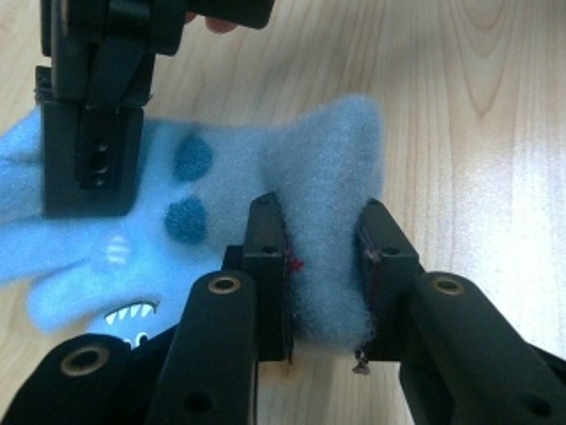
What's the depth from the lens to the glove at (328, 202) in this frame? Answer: Roughly 3.5in.
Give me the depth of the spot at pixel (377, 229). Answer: Roughly 3.4in.
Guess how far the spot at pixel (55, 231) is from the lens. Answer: Roughly 4.6in.
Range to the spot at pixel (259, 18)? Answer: Roughly 5.5in.
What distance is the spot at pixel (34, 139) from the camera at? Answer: Roughly 4.1in.
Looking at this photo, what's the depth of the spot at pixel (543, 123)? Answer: Roughly 5.9in.
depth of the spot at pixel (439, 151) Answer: Roughly 6.0in.
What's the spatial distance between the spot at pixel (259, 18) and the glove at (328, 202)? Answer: Roughly 3.4in.
